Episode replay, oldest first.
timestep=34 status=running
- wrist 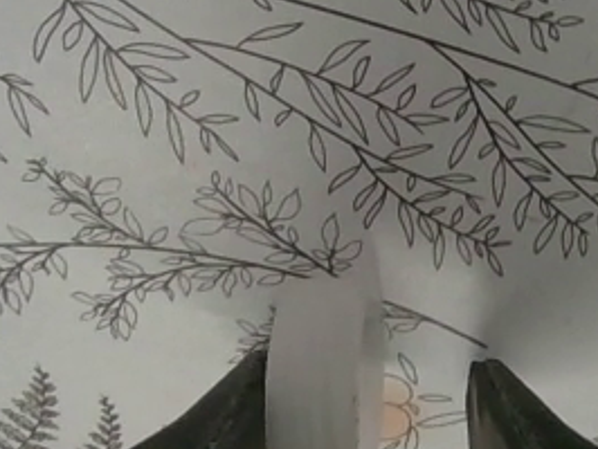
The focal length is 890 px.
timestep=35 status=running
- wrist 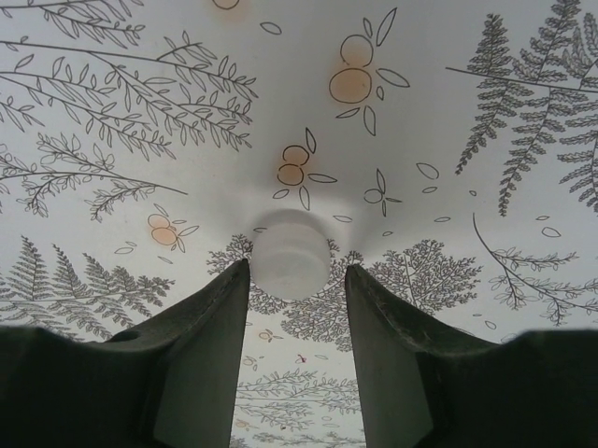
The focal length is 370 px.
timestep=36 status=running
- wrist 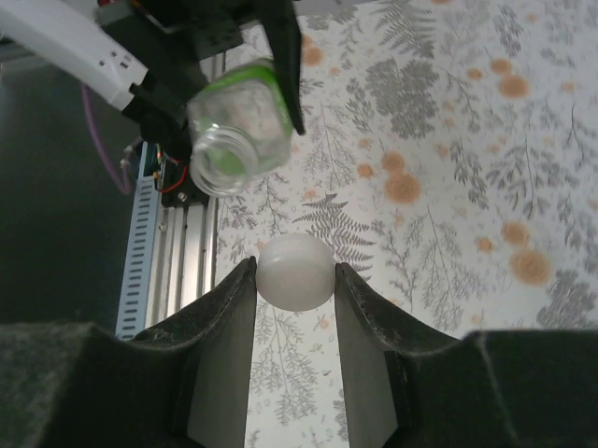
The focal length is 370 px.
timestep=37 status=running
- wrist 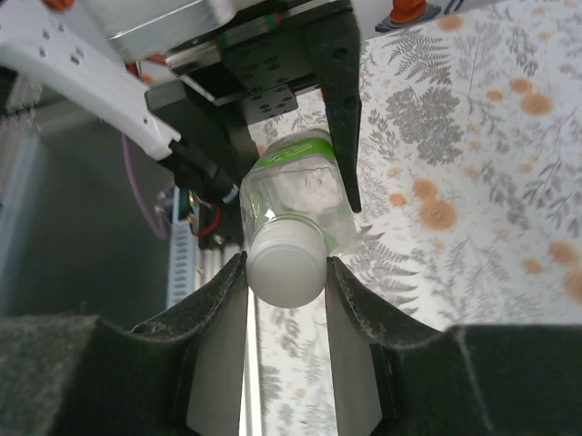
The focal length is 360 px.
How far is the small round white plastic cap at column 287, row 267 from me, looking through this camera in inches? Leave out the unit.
5
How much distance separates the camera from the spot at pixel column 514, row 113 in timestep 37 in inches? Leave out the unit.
20
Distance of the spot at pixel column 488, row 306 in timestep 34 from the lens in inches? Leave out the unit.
6
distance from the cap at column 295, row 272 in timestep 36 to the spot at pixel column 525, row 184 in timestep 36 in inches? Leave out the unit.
17
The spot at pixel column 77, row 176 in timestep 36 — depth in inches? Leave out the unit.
24
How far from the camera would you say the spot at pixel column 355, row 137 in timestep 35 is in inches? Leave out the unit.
5
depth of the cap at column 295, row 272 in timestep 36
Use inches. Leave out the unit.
6
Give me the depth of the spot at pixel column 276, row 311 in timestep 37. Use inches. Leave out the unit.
18
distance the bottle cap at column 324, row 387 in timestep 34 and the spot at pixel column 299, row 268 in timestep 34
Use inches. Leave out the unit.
1
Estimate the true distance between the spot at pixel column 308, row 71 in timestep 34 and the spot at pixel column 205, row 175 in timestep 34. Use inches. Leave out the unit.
1
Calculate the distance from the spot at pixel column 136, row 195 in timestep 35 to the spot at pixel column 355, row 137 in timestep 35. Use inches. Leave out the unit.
3
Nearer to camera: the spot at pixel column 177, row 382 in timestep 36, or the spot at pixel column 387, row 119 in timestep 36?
spot at pixel column 177, row 382 in timestep 36
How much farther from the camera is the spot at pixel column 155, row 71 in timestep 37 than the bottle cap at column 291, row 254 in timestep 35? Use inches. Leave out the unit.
23
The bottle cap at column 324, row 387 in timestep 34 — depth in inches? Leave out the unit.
5
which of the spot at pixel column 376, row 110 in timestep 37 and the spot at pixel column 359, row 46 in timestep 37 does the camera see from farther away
spot at pixel column 376, row 110 in timestep 37
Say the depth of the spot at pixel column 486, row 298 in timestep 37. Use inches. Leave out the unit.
16
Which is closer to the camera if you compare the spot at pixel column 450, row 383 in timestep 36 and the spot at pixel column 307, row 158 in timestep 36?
spot at pixel column 450, row 383 in timestep 36
